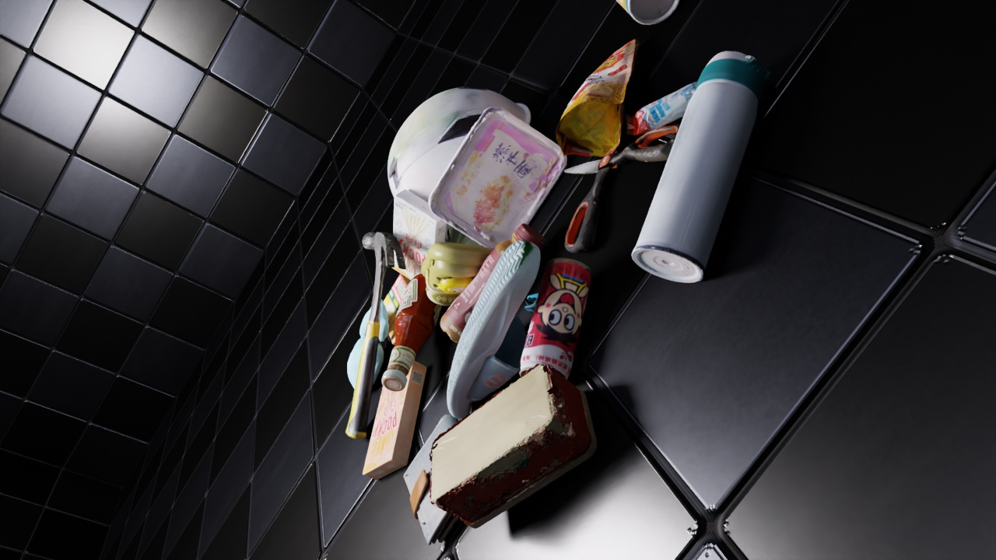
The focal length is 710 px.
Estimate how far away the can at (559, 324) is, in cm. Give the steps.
Endpoints: (569, 258), (545, 365)
True size: about 11.7 cm
Size in pixels = sqrt((569 - 545)^2 + (365 - 258)^2) = 110 px
Depth = focal length * true size / size in pixels = 710 * 11.7 / 110 = 75.5 cm
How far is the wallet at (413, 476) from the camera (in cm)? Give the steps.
Endpoints: (443, 416), (438, 542)
True size: about 14.8 cm
Size in pixels = sqrt((443 - 438)^2 + (542 - 416)^2) = 126 px
Depth = focal length * true size / size in pixels = 710 * 14.8 / 126 = 83.4 cm
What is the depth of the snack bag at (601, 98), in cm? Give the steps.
Endpoints: (620, 47), (601, 157)
True size: about 14.3 cm
Size in pixels = sqrt((620 - 601)^2 + (157 - 47)^2) = 112 px
Depth = focal length * true size / size in pixels = 710 * 14.3 / 112 = 90.7 cm
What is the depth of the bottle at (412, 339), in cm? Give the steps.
Endpoints: (423, 276), (391, 391)
True size: about 17.5 cm
Size in pixels = sqrt((423 - 391)^2 + (391 - 276)^2) = 119 px
Depth = focal length * true size / size in pixels = 710 * 17.5 / 119 = 104.4 cm
